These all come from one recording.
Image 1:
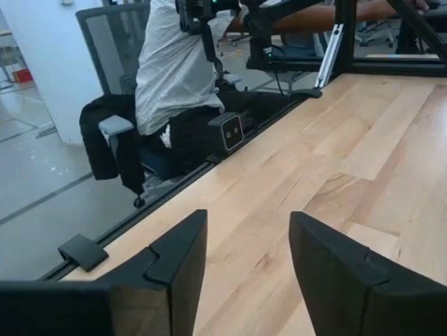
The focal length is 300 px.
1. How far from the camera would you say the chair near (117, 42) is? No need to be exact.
It's 0.9 meters away.
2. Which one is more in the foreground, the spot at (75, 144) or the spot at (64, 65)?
I'd say the spot at (64, 65).
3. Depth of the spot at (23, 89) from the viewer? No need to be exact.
I'd say 4.0 meters.
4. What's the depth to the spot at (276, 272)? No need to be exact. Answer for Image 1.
Close to 0.3 meters.
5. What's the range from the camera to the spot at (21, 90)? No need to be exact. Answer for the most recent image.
About 4.0 meters.
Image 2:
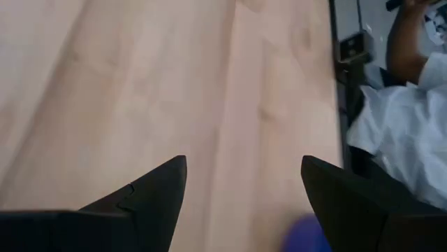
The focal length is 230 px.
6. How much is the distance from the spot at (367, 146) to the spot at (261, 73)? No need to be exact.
Approximately 0.2 meters.
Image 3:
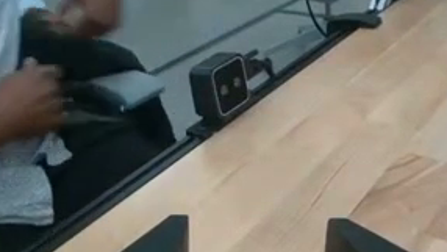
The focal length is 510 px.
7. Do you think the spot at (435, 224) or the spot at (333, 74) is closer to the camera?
Pretty sure it's the spot at (435, 224).
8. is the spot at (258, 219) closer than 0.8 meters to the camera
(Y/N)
Y.
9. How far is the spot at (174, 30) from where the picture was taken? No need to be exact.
It's about 3.2 meters away.
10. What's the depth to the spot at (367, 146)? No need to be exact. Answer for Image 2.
0.3 meters.
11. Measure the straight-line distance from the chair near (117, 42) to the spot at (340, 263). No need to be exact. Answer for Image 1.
Estimated: 1.0 meters.
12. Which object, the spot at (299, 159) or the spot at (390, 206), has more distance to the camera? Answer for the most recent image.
The spot at (299, 159), it's more distant.
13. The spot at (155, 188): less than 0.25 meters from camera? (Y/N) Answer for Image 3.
N.
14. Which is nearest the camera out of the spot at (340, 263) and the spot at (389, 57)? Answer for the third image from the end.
The closer one is the spot at (340, 263).
